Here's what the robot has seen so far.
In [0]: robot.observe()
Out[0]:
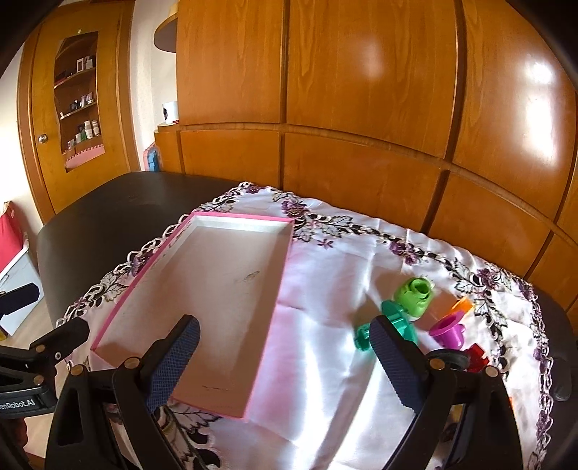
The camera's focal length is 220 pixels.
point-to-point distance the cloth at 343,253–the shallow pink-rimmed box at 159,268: 28.4 centimeters.
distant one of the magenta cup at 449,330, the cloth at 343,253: The cloth.
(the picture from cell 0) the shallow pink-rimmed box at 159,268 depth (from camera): 29.4 centimeters.
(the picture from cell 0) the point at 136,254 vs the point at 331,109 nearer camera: The point at 136,254.
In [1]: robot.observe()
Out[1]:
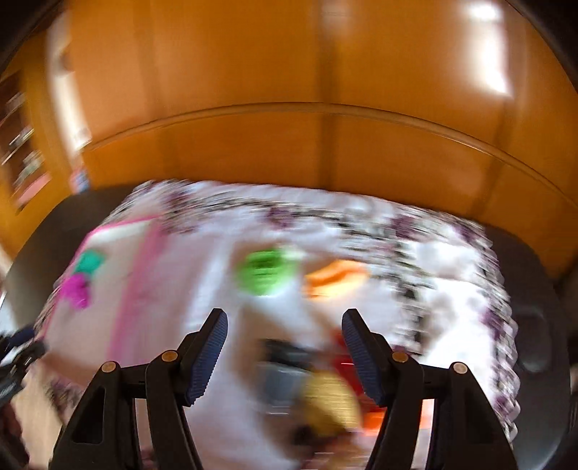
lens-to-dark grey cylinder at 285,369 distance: 16.6 centimeters.
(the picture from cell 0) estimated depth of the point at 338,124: 40.6 centimeters.
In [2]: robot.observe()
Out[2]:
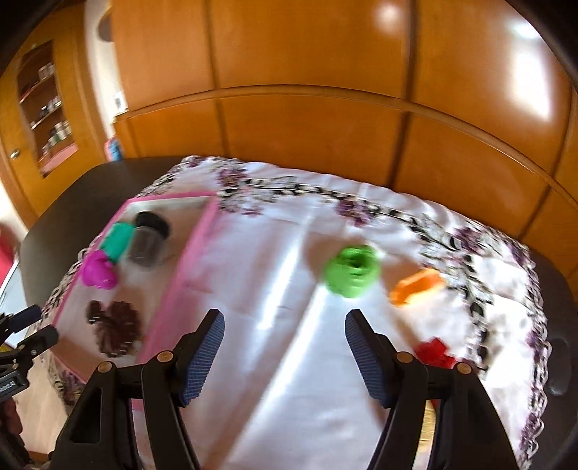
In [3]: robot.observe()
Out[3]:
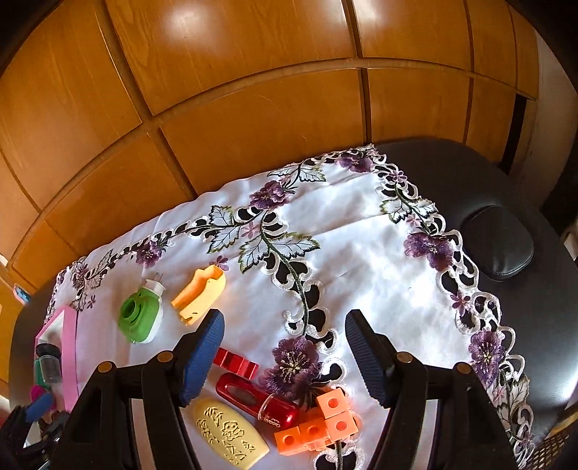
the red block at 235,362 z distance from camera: 15.8 centimeters.
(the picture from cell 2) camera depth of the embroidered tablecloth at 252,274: 24.6 centimeters.
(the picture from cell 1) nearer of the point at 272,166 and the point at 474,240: The point at 474,240.
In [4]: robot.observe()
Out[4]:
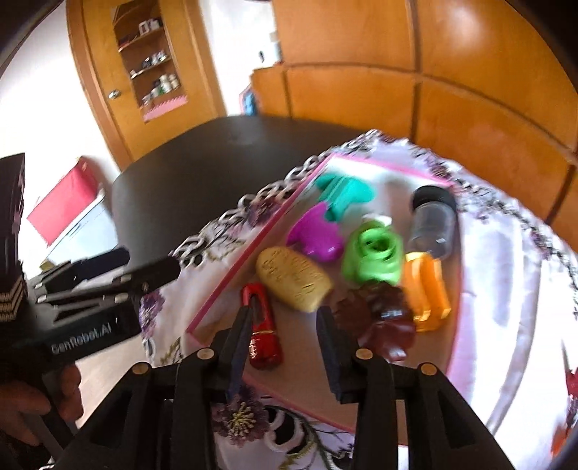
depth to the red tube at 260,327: 15.6 centimeters.
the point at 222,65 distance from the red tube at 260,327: 191.8 centimeters.
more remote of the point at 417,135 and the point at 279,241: The point at 417,135.
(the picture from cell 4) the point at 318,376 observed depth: 14.5 centimeters.
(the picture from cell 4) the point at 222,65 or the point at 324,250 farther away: The point at 222,65.
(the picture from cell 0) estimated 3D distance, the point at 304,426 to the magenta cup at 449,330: 19.8 centimeters.
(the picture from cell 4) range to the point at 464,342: 13.3 centimeters.
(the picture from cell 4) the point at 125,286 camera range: 9.4 centimeters.
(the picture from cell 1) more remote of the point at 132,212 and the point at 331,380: The point at 132,212.
